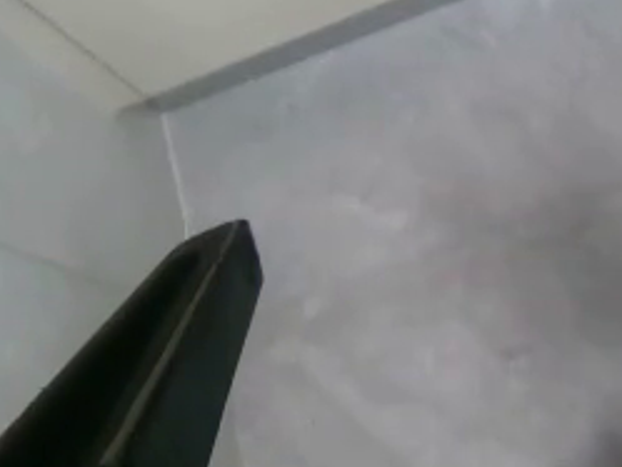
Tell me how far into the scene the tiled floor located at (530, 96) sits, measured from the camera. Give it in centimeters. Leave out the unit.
88.4
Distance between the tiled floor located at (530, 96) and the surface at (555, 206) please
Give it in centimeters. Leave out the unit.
13.5
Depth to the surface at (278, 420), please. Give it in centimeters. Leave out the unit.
86.6
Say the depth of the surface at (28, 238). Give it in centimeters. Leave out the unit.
69.4
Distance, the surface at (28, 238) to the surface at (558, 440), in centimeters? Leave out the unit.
49.6
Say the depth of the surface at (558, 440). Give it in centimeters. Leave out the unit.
75.4
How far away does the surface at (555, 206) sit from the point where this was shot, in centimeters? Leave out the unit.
83.2
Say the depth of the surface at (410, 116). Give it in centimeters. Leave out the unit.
92.9
